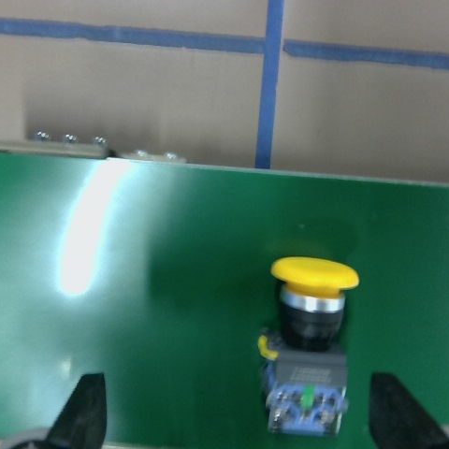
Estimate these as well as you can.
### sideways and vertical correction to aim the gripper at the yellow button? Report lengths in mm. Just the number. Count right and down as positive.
44, -25

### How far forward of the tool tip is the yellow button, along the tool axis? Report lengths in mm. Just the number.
59

